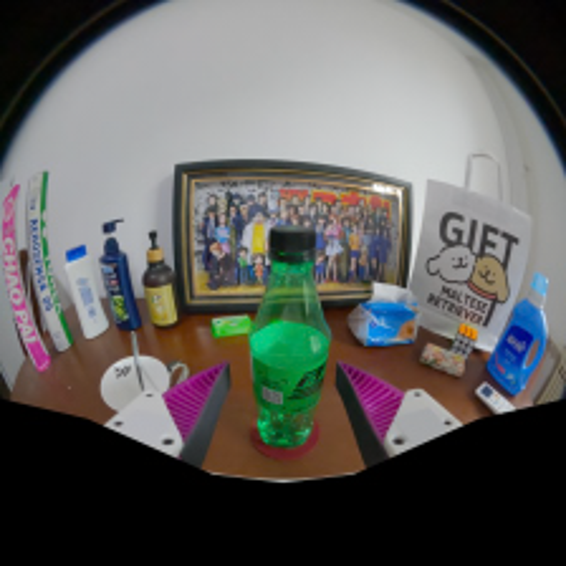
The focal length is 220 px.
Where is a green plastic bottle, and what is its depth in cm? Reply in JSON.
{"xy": [289, 339], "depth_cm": 14.4}
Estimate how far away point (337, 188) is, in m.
0.501
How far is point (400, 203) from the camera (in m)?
0.527
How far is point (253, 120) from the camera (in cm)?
44.1
